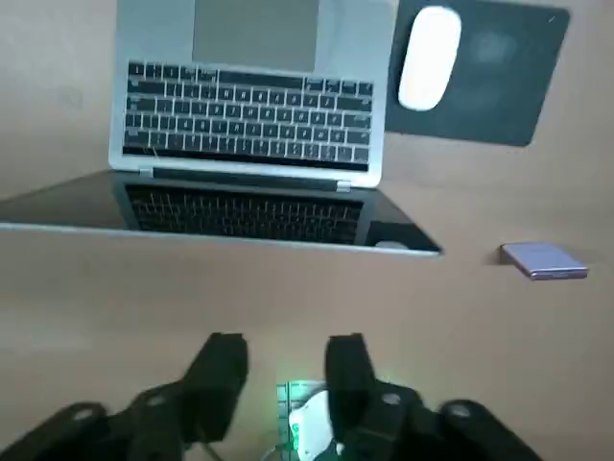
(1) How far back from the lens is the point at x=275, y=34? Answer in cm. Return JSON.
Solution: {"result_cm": 42.0}
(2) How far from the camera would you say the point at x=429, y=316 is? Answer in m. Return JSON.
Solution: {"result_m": 0.605}
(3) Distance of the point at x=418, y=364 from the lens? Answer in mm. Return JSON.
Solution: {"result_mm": 641}
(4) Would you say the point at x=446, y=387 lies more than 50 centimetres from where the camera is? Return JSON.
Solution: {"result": true}
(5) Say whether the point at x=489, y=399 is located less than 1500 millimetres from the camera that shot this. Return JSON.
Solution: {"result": true}
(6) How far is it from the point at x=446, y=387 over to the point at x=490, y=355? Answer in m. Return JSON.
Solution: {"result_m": 0.097}
